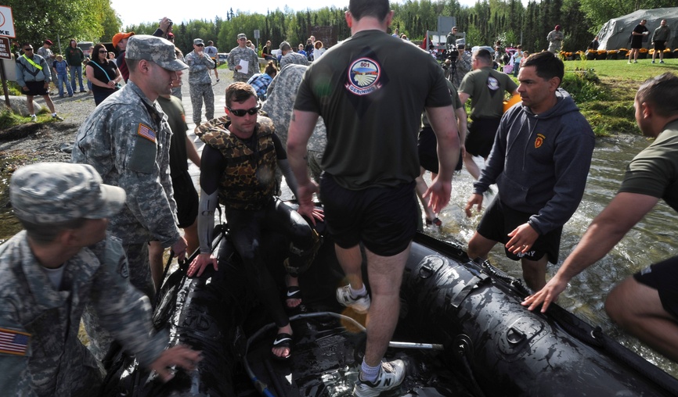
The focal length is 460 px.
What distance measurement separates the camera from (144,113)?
279 cm

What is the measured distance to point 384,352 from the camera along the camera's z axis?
8.78 ft

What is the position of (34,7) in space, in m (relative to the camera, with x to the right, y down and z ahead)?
(-18.62, -11.70, 28.61)

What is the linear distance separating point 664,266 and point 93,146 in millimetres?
3291

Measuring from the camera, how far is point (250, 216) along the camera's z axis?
3.45m

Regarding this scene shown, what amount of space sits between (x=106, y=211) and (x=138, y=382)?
3.83ft

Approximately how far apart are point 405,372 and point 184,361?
4.99 feet

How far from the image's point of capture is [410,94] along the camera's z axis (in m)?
2.40

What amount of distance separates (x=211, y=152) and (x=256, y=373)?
1557 millimetres

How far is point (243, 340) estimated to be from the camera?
342 cm

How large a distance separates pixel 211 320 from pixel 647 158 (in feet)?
8.88

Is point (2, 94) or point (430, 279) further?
point (2, 94)

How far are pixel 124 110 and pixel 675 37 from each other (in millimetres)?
34272

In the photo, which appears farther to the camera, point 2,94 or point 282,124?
point 2,94

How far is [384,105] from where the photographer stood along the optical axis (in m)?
2.36

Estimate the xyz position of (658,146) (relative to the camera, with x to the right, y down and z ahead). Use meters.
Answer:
(1.65, -0.27, 2.35)

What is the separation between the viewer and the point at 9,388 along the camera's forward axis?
1.53 metres

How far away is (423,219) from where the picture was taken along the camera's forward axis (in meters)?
6.66

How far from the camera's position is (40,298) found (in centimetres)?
166

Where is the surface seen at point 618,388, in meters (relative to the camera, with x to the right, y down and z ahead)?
(1.36, 0.93, 2.21)

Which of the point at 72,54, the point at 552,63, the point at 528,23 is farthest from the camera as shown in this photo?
the point at 528,23

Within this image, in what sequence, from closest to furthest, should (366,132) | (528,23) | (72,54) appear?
(366,132) < (72,54) < (528,23)
